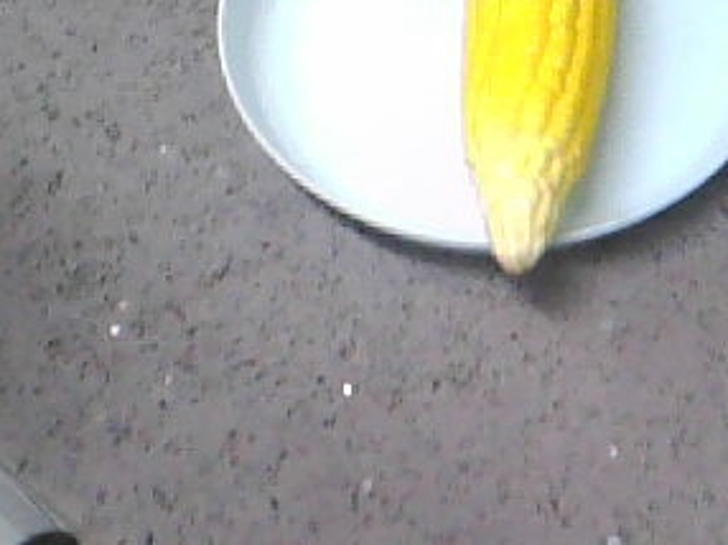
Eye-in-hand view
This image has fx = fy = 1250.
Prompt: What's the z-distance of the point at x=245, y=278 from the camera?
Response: roughly 389mm

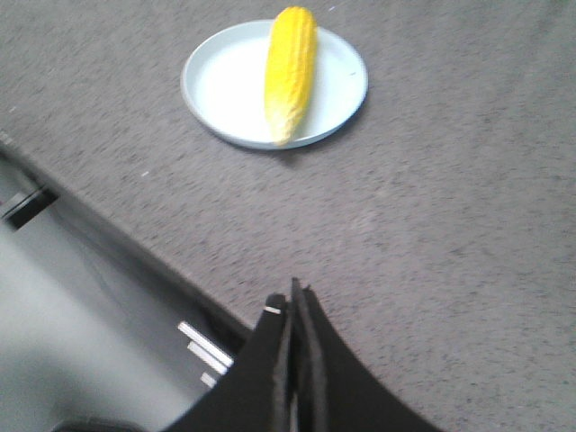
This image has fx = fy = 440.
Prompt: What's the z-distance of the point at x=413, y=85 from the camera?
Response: roughly 476mm

